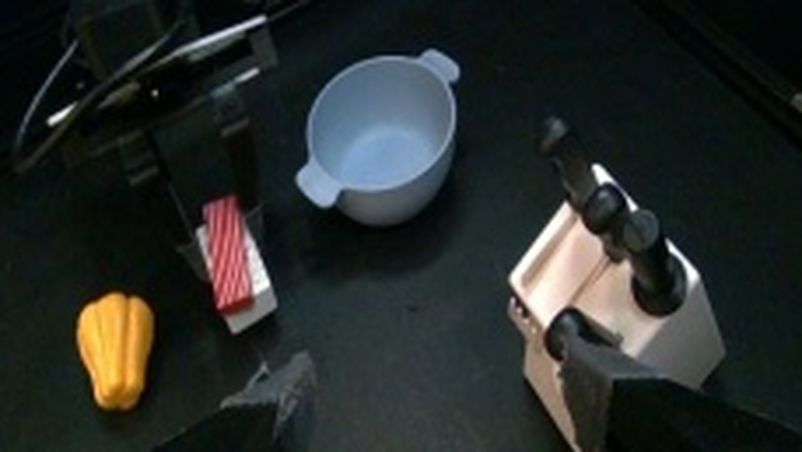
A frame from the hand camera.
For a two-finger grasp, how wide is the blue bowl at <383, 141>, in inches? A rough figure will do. 5 in
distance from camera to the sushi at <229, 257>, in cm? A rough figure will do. 43 cm
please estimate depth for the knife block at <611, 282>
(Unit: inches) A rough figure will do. 13 in
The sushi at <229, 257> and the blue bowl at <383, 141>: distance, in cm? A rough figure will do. 17 cm
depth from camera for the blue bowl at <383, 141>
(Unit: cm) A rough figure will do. 52 cm
